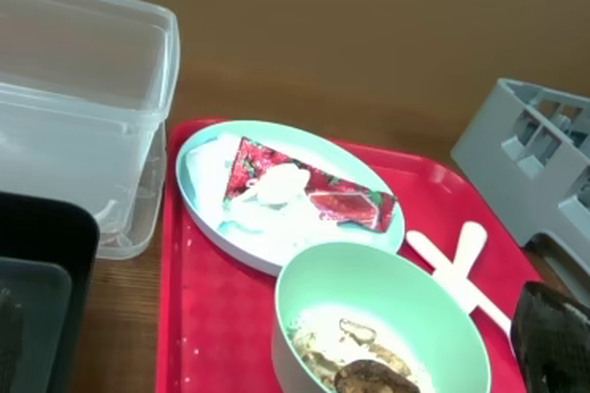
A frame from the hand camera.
How far do I need to slide sideways to line up with the pale blue plate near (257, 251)?

0.6 centimeters to the left

Tell me the sideways distance I'd have to cover to line up with the red tray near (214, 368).

2.7 centimeters to the left

The pale blue plate: how far in front of the fingers, along the direction the hand points?

20.5 centimeters

